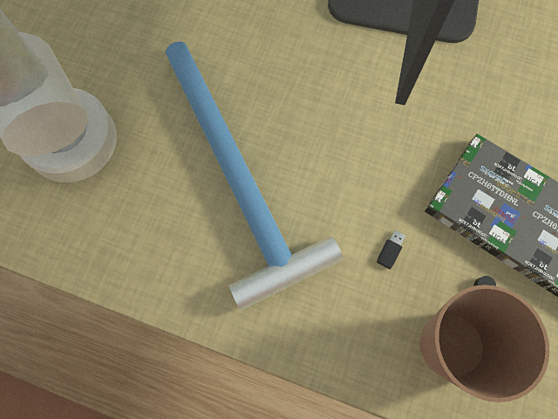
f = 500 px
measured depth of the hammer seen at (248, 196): 49.4cm
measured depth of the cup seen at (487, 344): 46.3cm
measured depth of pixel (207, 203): 51.9cm
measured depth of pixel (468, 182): 50.2cm
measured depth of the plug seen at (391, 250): 49.6cm
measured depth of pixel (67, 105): 42.3cm
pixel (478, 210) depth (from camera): 49.3cm
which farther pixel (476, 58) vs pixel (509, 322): pixel (476, 58)
